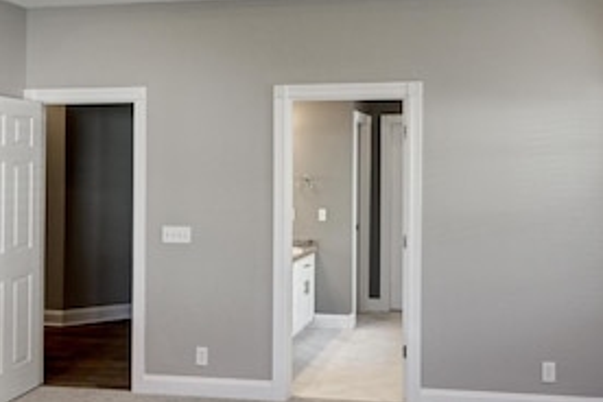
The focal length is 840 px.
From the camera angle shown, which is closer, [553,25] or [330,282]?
[553,25]

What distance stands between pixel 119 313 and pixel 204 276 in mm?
2916

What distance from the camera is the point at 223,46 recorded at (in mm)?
5321

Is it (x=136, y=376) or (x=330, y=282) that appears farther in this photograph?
(x=330, y=282)

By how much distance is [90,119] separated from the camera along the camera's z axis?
7865 mm

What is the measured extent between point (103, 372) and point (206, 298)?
1.15 metres

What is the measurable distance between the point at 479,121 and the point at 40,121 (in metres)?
2.88

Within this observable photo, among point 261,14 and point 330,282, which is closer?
point 261,14

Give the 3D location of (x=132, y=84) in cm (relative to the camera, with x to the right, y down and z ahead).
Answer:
(-112, -77, 543)

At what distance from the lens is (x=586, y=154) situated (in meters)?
4.95

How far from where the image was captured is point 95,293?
7922mm

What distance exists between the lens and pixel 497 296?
510 centimetres

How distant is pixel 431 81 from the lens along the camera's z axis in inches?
200

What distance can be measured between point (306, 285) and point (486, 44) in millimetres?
3185

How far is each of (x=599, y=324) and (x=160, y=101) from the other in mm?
3011

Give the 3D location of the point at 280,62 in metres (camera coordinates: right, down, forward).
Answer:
(-0.13, -0.89, 5.25)

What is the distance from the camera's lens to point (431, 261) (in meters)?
5.15

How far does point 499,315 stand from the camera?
5098 millimetres

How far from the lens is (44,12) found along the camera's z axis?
5505 mm

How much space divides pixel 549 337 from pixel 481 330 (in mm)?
386

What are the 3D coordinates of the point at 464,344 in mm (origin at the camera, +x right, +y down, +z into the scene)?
(972, 847, 5145)
